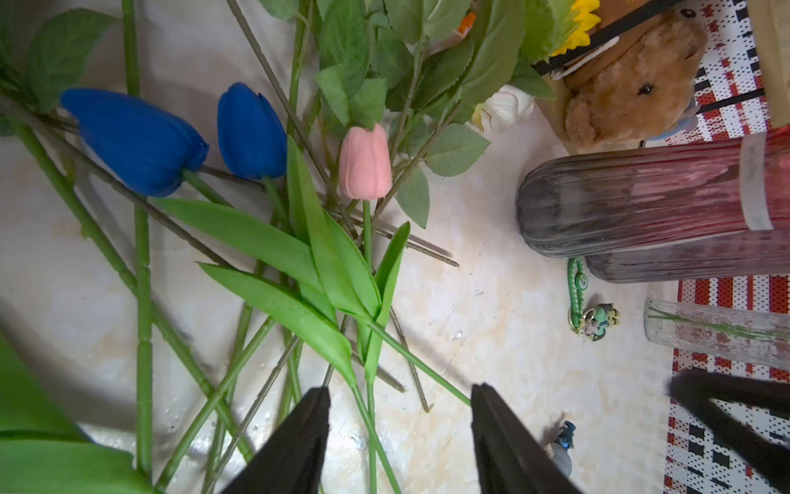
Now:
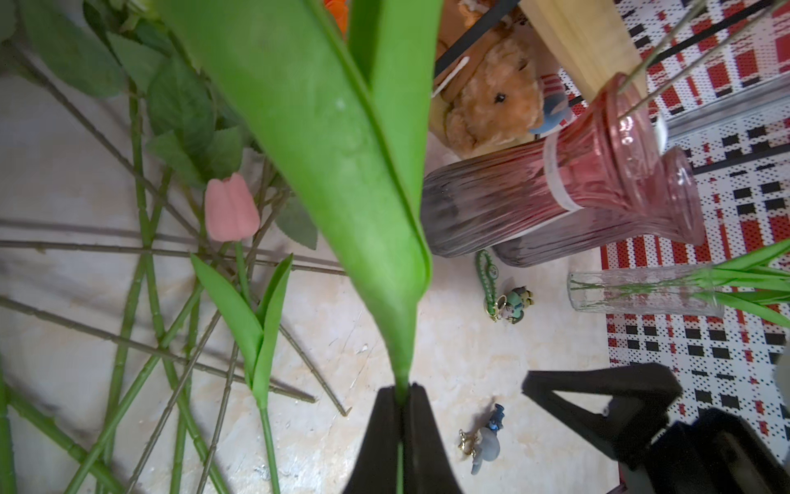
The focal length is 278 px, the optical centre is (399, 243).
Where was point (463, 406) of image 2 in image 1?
[536, 416]
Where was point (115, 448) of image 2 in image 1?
[236, 390]
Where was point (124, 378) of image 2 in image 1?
[251, 320]
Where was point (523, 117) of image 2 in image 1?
[667, 115]
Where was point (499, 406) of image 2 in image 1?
[569, 424]
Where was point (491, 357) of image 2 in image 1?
[567, 372]
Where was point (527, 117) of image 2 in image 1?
[670, 116]
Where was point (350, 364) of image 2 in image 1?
[444, 349]
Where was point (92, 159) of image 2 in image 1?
[251, 81]
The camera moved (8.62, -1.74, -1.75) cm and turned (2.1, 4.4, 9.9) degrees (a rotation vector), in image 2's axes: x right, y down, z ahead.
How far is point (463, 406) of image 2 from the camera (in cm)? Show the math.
Same point in image 1: (536, 416)
Lens distortion: small, but non-square pixels can throw off triangulation
Estimated depth ≈ 35.1 cm
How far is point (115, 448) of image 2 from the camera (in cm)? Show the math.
Same point in image 1: (236, 390)
Lens distortion: small, but non-square pixels can throw off triangulation
Estimated depth ≈ 17.6 cm
